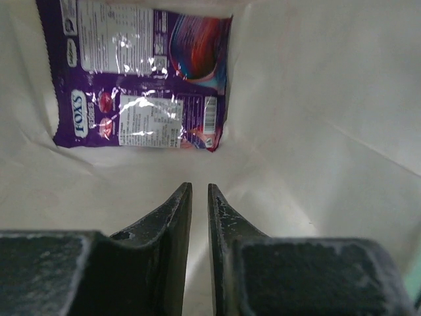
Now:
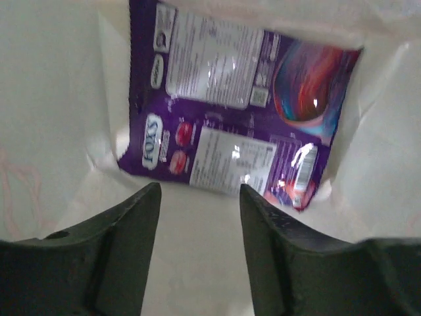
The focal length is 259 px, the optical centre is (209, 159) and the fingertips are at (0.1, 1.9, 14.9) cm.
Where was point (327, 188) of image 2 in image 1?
[225, 126]
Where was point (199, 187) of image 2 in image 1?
[128, 144]
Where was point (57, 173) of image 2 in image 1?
out of view
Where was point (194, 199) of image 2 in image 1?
[126, 156]
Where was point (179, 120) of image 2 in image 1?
[99, 91]
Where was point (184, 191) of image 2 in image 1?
[116, 150]
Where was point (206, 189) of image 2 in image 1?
[134, 145]
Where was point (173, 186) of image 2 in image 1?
[105, 148]
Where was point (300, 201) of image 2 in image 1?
[212, 142]
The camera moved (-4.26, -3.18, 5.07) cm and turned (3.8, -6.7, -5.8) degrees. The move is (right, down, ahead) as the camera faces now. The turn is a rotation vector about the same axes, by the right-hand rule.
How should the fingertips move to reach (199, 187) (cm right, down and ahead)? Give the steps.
Same point in image 1: (128, 144)
Lens distortion: small
Corrected for the turn = (128, 144) rotated by (-3.8, 6.7, 5.8) degrees = (161, 155)
Shift in x = 161 - 199 = -38 px
Pixels from centre = 161 - 209 = -48 px
Depth = (focal length * move right - pixels from centre * move ahead) / shift = (259 * (-4.26) - (-48) * 5.07) / (-38) = (-1103.34 - (-243.36)) / (-38) = -859.98 / (-38) = 22.6 cm
Right of the camera = (x - centre x) * depth / focal length = (199 - 209) * 22.6 / 259 = -0.9 cm
Down from the camera = (y - centre y) * depth / focal length = (187 - 159) * 22.6 / 259 = 2.4 cm
Offset = (right, down, depth) - fingertips = (-0.9, 2.4, 22.6) - (0.1, 1.9, 14.9) = (-1.0, 0.5, 7.7) cm
Would the fingertips close on that exact spot? no
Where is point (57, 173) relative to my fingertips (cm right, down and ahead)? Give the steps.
Same point in image 1: out of view, so can't triangulate
Depth by eye ≈ 21.5 cm
Right of the camera ≈ -12.8 cm
Down from the camera ≈ 1.2 cm
Offset = (right, down, depth) - fingertips = (-12.8, 1.2, 21.5) - (0.1, 1.9, 14.9) = (-12.9, -0.7, 6.6) cm
Would the fingertips close on that exact spot? no
